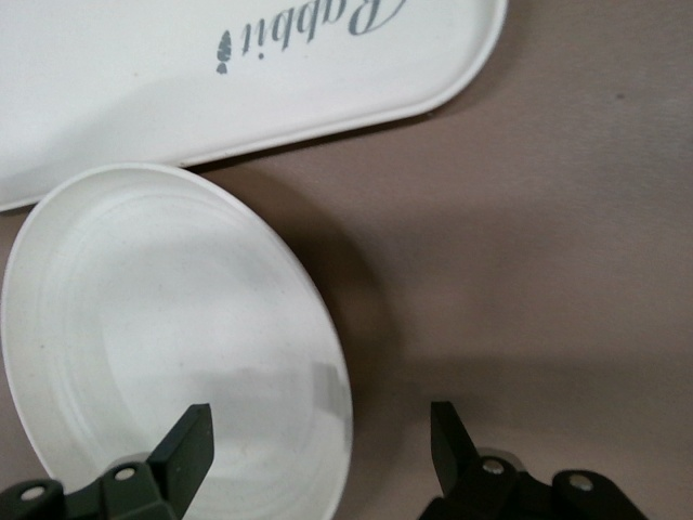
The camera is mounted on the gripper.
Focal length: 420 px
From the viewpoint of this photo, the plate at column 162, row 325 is 211 mm away.
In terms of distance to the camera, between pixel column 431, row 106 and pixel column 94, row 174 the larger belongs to pixel column 94, row 174.
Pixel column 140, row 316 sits 215 mm from the camera.
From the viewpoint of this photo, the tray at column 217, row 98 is 173 mm away.
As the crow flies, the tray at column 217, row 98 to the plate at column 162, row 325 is 114 mm.
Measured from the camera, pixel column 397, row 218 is 161 mm away.
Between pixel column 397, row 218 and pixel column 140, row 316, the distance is 145 mm.
